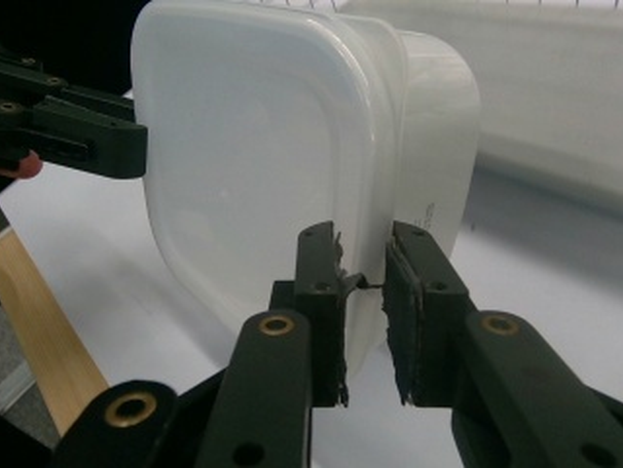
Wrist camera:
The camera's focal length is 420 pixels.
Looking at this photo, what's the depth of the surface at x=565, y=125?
roughly 0.233 metres

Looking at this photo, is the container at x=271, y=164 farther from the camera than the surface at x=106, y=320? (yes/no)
no

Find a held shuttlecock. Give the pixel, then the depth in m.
I can't tell, because I don't see any held shuttlecock.

